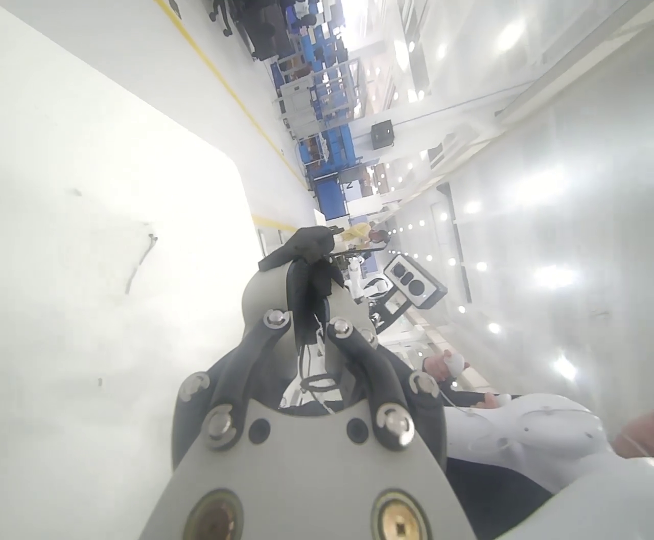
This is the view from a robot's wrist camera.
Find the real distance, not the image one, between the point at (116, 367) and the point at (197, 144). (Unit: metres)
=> About 0.48 m.
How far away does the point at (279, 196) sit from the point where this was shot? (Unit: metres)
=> About 3.60 m.
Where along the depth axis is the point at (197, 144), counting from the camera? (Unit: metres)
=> The depth is 0.53 m.
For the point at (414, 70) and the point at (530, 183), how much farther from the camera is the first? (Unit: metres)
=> That's about 1.45 m.
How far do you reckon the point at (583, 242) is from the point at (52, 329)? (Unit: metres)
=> ~5.14 m
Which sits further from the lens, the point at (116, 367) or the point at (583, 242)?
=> The point at (583, 242).
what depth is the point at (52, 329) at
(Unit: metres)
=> Close to 0.21 m.
